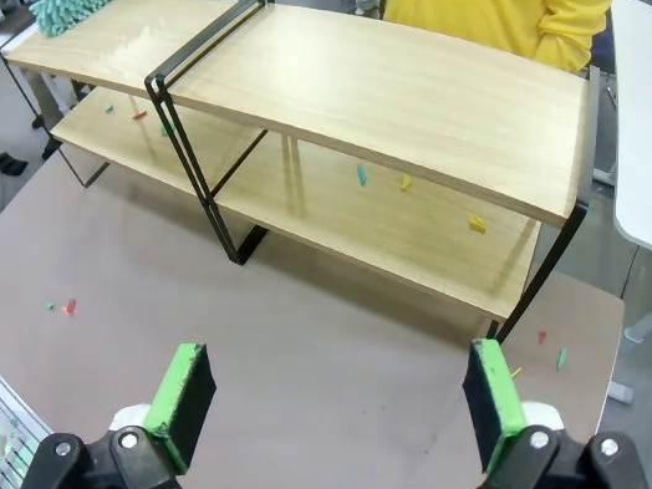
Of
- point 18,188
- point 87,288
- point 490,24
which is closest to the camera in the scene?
point 490,24

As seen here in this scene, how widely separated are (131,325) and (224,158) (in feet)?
1.000

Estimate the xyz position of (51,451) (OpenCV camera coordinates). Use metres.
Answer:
(-0.067, 0.051, 0.087)

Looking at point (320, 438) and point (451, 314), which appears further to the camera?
point (451, 314)

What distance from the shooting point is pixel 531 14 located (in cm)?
56.2

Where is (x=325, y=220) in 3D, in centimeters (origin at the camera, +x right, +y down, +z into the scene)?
(-0.1, -2.8, 54.2)

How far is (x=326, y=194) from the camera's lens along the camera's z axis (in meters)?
0.566

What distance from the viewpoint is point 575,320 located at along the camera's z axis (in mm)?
606

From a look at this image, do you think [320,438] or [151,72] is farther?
[320,438]

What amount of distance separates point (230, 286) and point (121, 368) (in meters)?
0.218

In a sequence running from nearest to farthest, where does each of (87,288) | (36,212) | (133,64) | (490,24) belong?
(133,64), (490,24), (87,288), (36,212)

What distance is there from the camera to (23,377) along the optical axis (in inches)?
24.28

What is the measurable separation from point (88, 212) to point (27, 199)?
0.656 ft

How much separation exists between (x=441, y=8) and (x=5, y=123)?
292.8 cm

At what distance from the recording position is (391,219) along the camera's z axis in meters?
0.536

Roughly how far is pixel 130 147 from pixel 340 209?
14.21 inches

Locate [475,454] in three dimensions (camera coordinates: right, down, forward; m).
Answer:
(0.196, 0.275, 0.522)

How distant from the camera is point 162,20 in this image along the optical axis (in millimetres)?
525

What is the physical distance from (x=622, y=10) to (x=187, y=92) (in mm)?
1490

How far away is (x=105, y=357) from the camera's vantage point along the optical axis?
634 mm

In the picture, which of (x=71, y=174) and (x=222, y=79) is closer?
(x=222, y=79)

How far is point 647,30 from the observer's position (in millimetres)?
1063

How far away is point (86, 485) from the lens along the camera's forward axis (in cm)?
8.9
